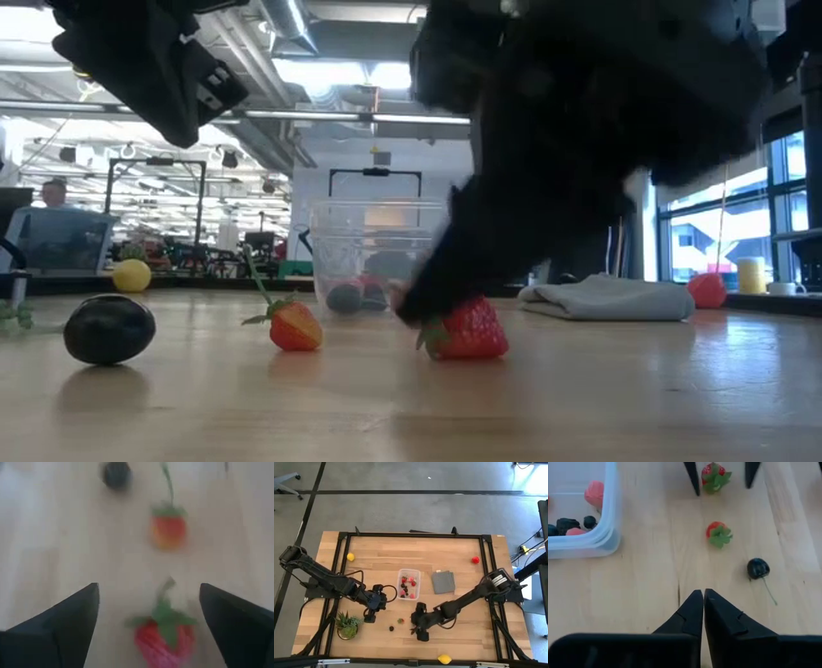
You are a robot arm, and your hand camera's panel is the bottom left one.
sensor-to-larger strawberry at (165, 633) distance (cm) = 10
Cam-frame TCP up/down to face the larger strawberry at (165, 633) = down
